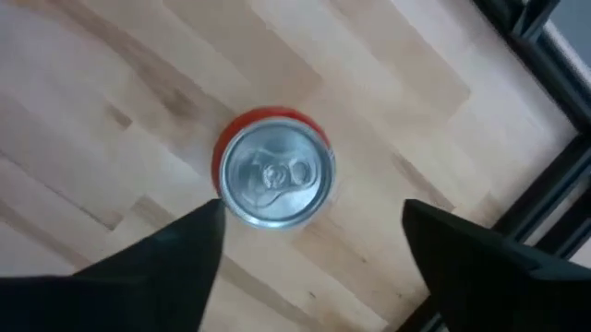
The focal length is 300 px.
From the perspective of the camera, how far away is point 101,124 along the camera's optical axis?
24.2 cm

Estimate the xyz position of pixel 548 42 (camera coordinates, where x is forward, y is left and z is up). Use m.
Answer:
(0.255, -0.219, 0.103)

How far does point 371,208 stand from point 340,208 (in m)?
0.030

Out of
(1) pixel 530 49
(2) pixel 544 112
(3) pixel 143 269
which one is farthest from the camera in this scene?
(2) pixel 544 112

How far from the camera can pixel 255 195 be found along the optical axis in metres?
0.141

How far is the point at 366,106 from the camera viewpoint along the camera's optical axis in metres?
0.265

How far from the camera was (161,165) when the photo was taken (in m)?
0.253

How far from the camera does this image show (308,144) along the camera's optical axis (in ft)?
0.467

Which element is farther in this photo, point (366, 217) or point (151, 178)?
point (366, 217)

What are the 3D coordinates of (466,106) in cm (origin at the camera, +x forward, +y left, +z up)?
(27.6, -16.0, 5.3)

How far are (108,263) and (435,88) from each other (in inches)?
11.04

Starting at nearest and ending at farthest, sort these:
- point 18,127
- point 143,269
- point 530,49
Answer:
point 143,269
point 18,127
point 530,49

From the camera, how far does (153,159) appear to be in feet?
0.825

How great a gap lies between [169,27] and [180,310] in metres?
0.231

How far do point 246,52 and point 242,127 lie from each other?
0.432 feet

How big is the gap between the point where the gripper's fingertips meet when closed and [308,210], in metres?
0.038

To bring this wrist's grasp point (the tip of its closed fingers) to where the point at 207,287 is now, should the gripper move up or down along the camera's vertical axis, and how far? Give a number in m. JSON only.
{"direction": "down", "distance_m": 0.017}

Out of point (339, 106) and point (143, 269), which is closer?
point (143, 269)

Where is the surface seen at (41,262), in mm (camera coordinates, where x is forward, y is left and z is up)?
(254, 216, -85)

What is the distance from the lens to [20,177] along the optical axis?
0.241m

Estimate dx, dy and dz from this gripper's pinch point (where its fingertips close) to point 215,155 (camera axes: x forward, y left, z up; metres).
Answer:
(0.037, 0.048, 0.022)

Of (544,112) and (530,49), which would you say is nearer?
(530,49)

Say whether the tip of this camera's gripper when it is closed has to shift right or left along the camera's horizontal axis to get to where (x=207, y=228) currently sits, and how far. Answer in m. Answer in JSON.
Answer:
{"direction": "left", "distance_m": 0.035}

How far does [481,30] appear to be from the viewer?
26.6 cm

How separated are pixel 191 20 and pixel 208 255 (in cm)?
21.4

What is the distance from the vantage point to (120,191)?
9.94 inches

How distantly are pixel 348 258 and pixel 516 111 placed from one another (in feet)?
0.696
